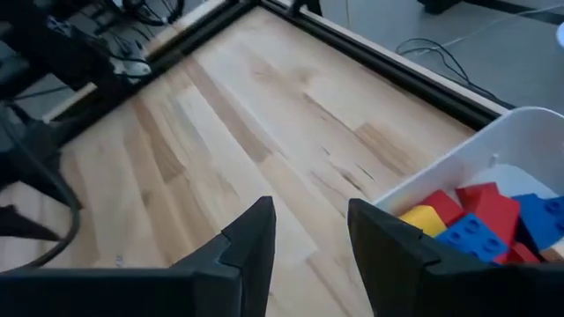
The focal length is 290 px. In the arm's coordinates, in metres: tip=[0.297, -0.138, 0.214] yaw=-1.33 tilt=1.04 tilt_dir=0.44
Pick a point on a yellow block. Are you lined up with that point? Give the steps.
Yellow block: pixel (421, 217)
Going straight down, the gripper lands at: (368, 308)
Error right in the picture ≈ 0.058 m
Error up in the picture ≈ 0.053 m
Picture right, in the arm's axes = (cos(yaw), sin(yaw)) = (cos(-1.33), sin(-1.33)) = (0.238, -0.971)
Picture up, in the arm's axes = (-sin(yaw), cos(yaw)) = (0.971, 0.238)
Move = error right × picture right + error up × picture up = 0.058 × (0.238, -0.971) + 0.053 × (0.971, 0.238) = (0.065, -0.044) m
Target = tip + move = (0.297, -0.138) + (0.065, -0.044) = (0.362, -0.182) m
Length of the move = √(0.065² + (-0.044)²) = 0.078 m
Lined up (within 0.02 m)? 0.078 ≥ 0.02, so no
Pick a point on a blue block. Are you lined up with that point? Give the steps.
Blue block: pixel (469, 236)
Going straight down, the gripper lands at: (368, 308)
Error right in the picture ≈ 0.085 m
Error up in the picture ≈ 0.030 m
Picture right, in the arm's axes = (cos(yaw), sin(yaw)) = (cos(-1.33), sin(-1.33)) = (0.238, -0.971)
Picture up, in the arm's axes = (-sin(yaw), cos(yaw)) = (0.971, 0.238)
Move = error right × picture right + error up × picture up = 0.085 × (0.238, -0.971) + 0.030 × (0.971, 0.238) = (0.049, -0.075) m
Target = tip + move = (0.297, -0.138) + (0.049, -0.075) = (0.346, -0.213) m
Length of the move = √(0.049² + (-0.075)²) = 0.090 m
Lined up (within 0.02 m)? 0.090 ≥ 0.02, so no
